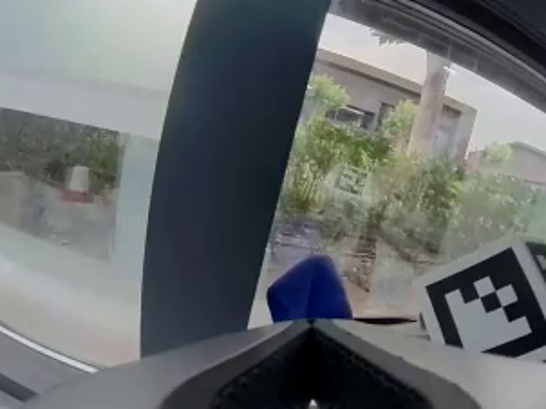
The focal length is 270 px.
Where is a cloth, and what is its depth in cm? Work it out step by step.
Location: (310, 290)
Edge pixels: (268, 288), (344, 286)
Span in the image = √((344 − 268)² + (288 − 286)²) = 76 px
True span ≈ 6.6 cm
Depth = focal length × true span / span in the image = 270 × 6.6 / 76 = 23.4 cm
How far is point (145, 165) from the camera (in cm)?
27.2
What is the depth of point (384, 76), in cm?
32.8
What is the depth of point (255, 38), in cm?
14.6
